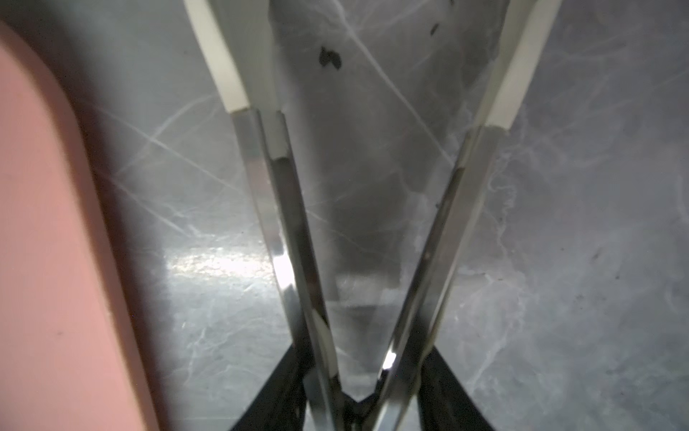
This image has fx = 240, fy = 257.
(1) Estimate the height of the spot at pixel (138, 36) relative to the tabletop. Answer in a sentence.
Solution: Relative to the tabletop, the height of the spot at pixel (138, 36) is 0.0 cm.
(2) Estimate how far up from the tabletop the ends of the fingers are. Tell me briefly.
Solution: The fingertips are 2.1 cm off the tabletop.
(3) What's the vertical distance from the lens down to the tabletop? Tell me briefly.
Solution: The camera is 9.3 cm above the tabletop.
